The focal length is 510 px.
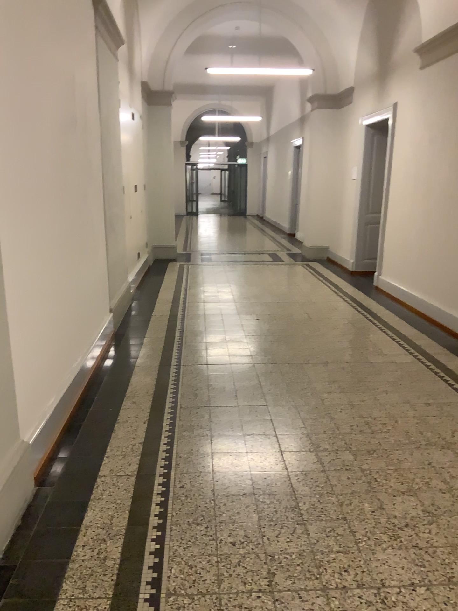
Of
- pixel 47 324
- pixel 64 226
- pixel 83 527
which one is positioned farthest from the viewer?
pixel 64 226

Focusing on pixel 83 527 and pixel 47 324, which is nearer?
pixel 83 527

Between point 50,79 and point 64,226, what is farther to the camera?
point 64,226

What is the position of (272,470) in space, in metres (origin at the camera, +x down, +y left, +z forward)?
(0.91, -0.23, 2.70)

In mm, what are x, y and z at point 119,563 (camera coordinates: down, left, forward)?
(1059, 436, 2025)

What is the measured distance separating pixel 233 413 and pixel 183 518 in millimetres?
1115

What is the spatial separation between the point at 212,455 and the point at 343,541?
0.90 metres

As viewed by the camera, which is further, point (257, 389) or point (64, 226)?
point (257, 389)

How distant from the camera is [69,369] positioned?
339cm

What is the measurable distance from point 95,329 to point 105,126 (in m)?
1.95

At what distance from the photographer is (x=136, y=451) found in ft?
9.42

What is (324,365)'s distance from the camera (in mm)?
4215

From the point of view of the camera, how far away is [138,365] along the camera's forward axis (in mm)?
4191

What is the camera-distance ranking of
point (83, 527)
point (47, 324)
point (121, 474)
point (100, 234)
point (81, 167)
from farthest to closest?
1. point (100, 234)
2. point (81, 167)
3. point (47, 324)
4. point (121, 474)
5. point (83, 527)

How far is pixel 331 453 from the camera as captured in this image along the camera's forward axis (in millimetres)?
2871

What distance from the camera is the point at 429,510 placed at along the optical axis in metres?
2.39

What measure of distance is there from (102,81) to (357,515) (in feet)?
13.5

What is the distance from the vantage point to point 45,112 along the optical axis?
9.25 feet

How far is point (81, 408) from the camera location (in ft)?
11.2

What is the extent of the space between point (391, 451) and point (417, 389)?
3.26 feet

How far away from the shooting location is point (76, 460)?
2760mm

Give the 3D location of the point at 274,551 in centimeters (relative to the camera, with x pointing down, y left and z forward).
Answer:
(106, -19, 212)

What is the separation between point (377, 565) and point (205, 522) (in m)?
0.75
